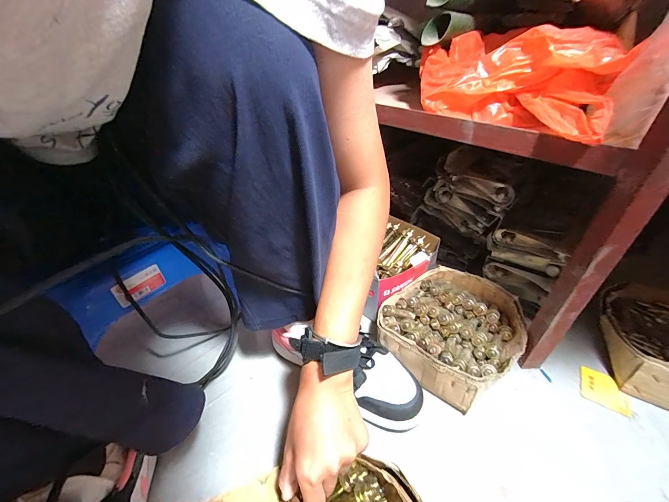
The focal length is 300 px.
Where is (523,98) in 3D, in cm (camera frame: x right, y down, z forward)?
(23.4, -18.9, 36.8)

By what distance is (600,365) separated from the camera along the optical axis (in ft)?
1.497

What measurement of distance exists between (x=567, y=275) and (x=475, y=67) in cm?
29.3

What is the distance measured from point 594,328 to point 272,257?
0.553m

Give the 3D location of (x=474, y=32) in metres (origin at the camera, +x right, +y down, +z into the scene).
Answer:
(0.213, -0.334, 0.454)

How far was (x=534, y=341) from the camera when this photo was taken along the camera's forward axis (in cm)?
42.8

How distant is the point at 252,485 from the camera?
0.327 metres

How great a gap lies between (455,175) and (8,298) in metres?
0.514

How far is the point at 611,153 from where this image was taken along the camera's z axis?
0.956 feet

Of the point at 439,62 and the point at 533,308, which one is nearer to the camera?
the point at 439,62

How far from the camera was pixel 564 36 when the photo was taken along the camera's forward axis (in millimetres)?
352

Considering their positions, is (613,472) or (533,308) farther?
(533,308)

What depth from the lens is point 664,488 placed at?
334mm

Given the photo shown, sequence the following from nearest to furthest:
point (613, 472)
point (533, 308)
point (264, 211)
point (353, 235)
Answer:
point (264, 211), point (353, 235), point (613, 472), point (533, 308)

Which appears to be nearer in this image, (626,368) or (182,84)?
(182,84)

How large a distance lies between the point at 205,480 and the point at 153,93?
1.324ft

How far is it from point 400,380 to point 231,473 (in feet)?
0.963

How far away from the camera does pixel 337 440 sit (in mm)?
269

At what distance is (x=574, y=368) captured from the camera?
1.492ft

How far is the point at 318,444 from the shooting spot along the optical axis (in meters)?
0.265

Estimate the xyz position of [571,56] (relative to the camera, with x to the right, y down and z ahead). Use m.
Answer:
(0.263, -0.215, 0.329)

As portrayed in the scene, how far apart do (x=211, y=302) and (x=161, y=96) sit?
466 mm

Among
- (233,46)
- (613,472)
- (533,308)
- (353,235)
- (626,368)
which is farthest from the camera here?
(533,308)
